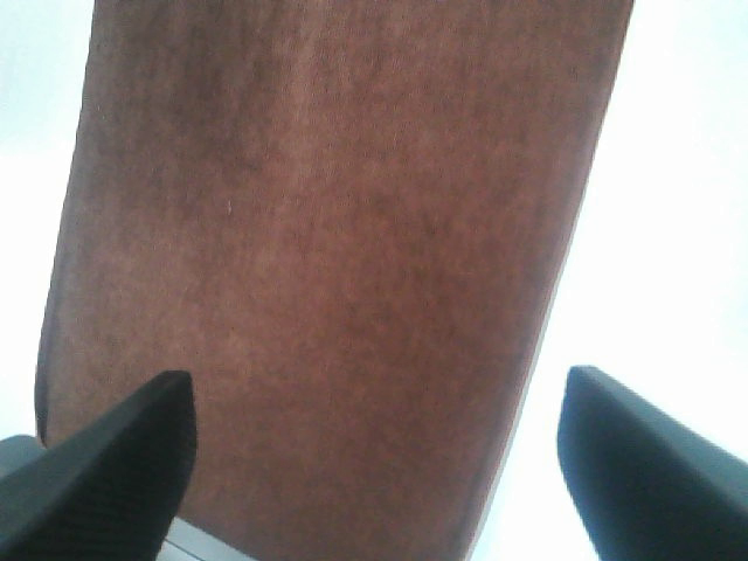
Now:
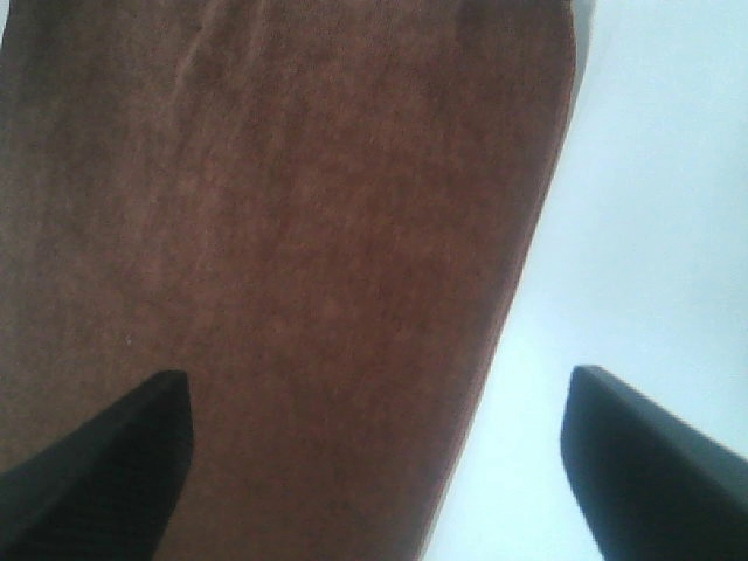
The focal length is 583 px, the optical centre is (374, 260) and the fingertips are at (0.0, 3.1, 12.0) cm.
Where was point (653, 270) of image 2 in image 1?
out of view
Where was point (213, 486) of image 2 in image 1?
[316, 340]
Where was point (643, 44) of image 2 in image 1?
out of view
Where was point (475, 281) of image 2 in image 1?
[571, 81]
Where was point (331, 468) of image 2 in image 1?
[435, 296]
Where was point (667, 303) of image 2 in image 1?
out of view
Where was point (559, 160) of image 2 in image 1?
out of view
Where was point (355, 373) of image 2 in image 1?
[455, 197]
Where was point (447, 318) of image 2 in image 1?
[544, 124]
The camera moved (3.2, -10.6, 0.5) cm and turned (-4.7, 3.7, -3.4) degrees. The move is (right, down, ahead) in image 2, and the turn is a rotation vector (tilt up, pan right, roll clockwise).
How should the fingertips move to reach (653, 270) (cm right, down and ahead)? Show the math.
Same point in image 1: out of view, so can't triangulate
Depth by eye ≈ 23.6 cm
Right of the camera = (x - centre x) * depth / focal length = (653 - 374) * 23.6 / 583 = 11.3 cm
Down from the camera = (y - centre y) * depth / focal length = (270 - 260) * 23.6 / 583 = 0.4 cm
Offset = (right, down, depth) - fingertips = (11.3, 0.4, 23.6) - (0.0, 3.1, 12.0) = (11.3, -2.7, 11.6) cm
Would closing now pinch that exact spot? no
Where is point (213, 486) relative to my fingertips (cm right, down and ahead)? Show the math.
Same point in image 1: (316, 340)
Lens distortion: small
With the camera's turn undone = (316, 340) rotated by (4.7, -3.7, 3.4) degrees = (275, 288)
Parallax in y = 288 - 486 = -198 px
Pixels from centre = 288 - 260 = 28 px
Depth = (focal length * move down - pixels from centre * move ahead) / parallax = (583 * (-10.6) - 28 * 0.5) / (-198) = (-6179.8 - 14) / (-198) = -6193.8 / (-198) = 31.3 cm
Right of the camera ≈ -8.5 cm
Down from the camera ≈ 12.0 cm
Offset = (right, down, depth) - fingertips = (-8.5, 12.0, 31.3) - (0.0, 3.1, 12.0) = (-8.5, 8.9, 19.3) cm
Would closing now pinch that exact spot? no
